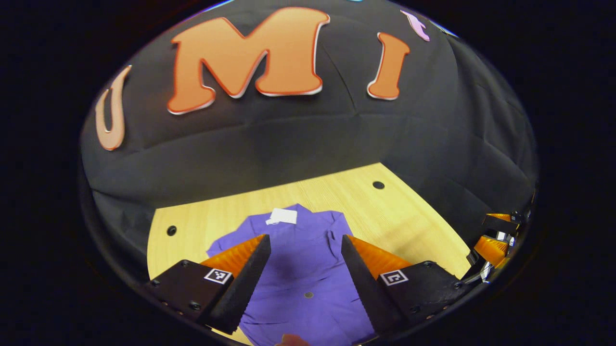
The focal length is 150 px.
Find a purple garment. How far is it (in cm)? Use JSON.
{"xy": [308, 269], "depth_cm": 34.0}
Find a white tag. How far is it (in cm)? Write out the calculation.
Pixel: (283, 216)
Edge pixels: (269, 216), (297, 215)
Size in the image = sqrt((297 - 269)^2 + (216 - 215)^2) = 28 px
Real size: about 9.4 cm
Depth = focal length * real size / size in the image = 150 * 9.4 / 28 = 50.4 cm
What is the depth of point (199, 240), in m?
0.390
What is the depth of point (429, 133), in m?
0.566
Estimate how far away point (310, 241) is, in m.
0.420
